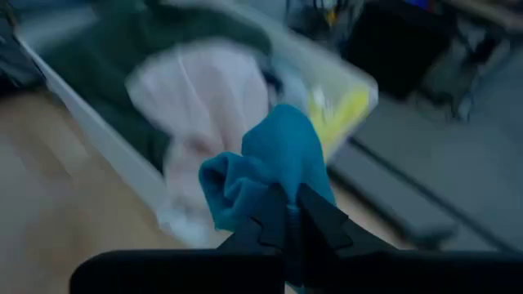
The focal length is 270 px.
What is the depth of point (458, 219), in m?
1.545
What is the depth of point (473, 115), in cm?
221.5
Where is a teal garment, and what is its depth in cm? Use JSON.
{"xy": [280, 159], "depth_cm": 10.4}
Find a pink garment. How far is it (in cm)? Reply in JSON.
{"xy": [197, 88], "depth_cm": 27.9}
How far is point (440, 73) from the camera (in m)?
2.394
